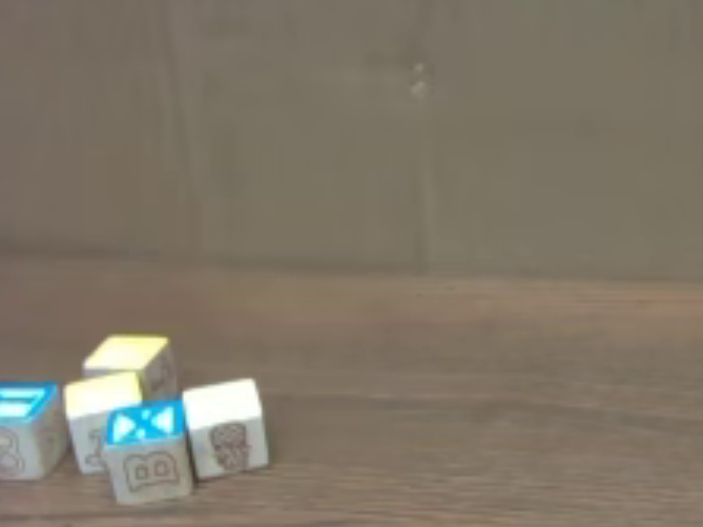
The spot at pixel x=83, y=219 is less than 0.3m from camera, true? no
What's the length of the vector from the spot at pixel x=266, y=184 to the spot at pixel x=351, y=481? 0.265m
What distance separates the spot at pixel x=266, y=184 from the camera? 0.668m
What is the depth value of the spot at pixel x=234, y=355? 0.576m
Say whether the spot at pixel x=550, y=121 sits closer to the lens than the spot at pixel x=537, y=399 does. no
